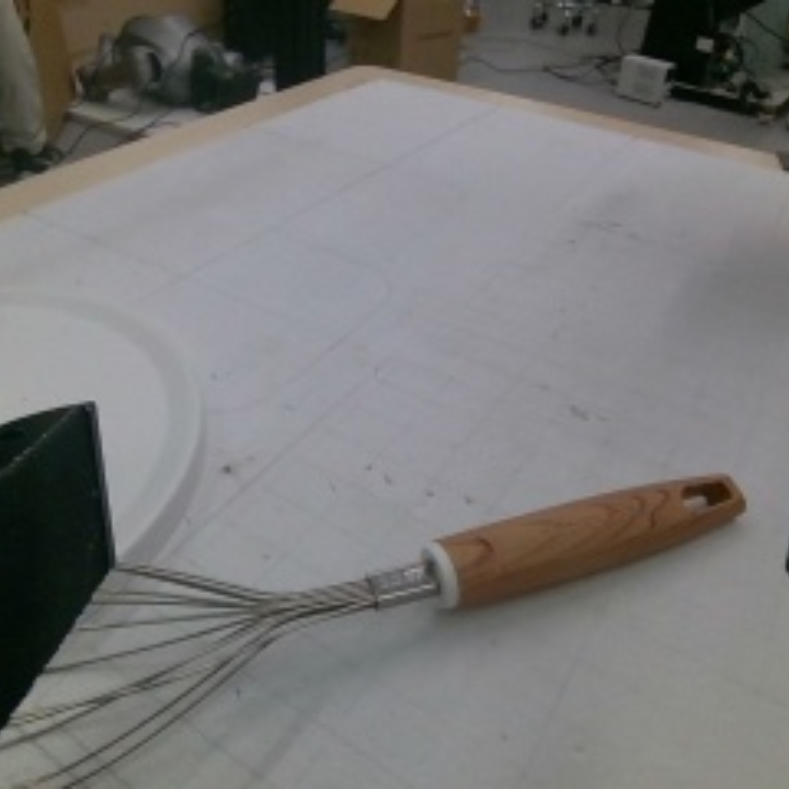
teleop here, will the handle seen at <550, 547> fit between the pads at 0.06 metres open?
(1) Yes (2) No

(1)

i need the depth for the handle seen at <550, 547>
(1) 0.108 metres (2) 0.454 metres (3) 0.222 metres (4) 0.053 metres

(3)

